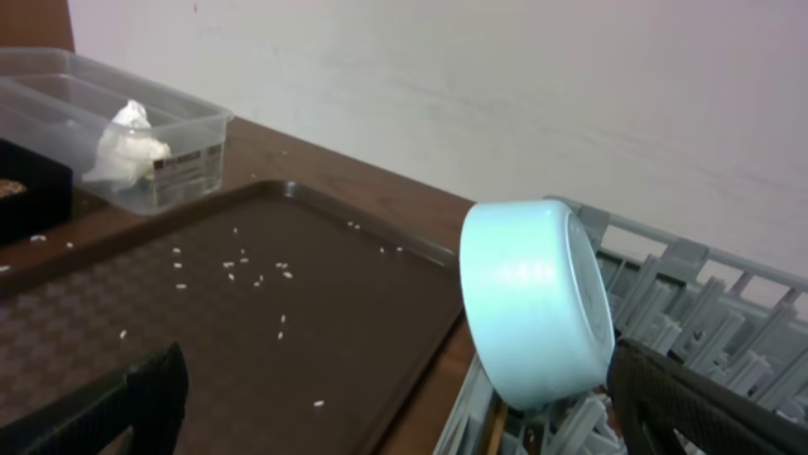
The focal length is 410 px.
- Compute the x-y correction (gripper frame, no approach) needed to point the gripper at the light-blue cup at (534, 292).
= 6.0 cm right, then 3.3 cm down
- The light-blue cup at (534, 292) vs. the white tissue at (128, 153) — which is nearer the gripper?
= light-blue cup
